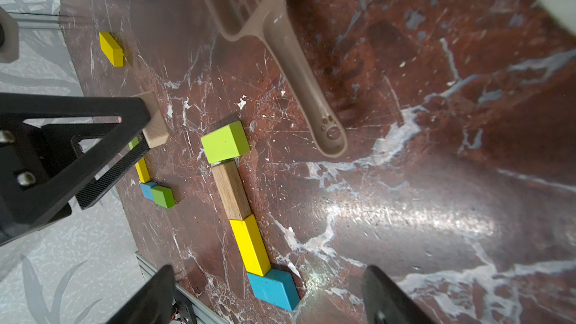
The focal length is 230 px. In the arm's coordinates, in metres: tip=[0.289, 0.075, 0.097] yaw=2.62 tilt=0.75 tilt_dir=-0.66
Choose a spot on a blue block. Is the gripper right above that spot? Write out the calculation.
Blue block: at (273, 288)
Going straight down, the gripper lands at: (361, 183)
Error right in the image ≈ -0.065 m
Error up in the image ≈ -0.134 m
Image right, in the arm's axes = (cos(yaw), sin(yaw)) = (cos(2.62), sin(2.62)) = (-0.867, 0.498)
Image up, in the arm's axes = (-sin(yaw), cos(yaw)) = (-0.498, -0.867)
Move = error right × image right + error up × image up = -0.065 × (-0.867, 0.498) + (-0.134) × (-0.498, -0.867) = (0.123, 0.084) m
Target = tip + move = (0.289, 0.075) + (0.123, 0.084) = (0.412, 0.159) m
Length of the move = √(0.123² + 0.084²) = 0.149 m
Lined up (within 0.02 m)? 0.149 ≥ 0.02, so no
